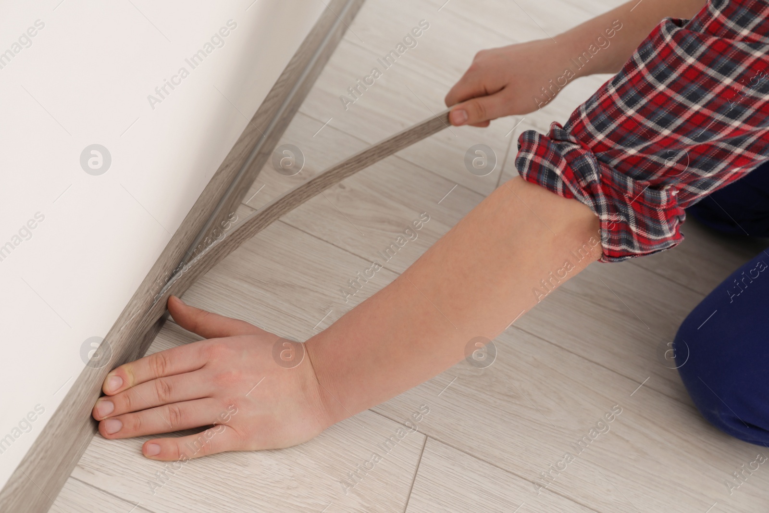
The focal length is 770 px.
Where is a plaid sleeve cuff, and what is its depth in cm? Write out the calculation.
Pixel: (603, 193)
Edge pixels: (520, 137), (676, 243)
Size in the image = √((676 - 520)² + (243 - 137)²) = 189 px
Actual size ≈ 15.0 cm
Distance = focal length · actual size / size in the image = 770 · 15.0 / 189 = 61.1 cm
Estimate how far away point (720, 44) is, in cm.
55.4
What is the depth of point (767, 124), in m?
0.568
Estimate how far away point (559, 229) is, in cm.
62.3
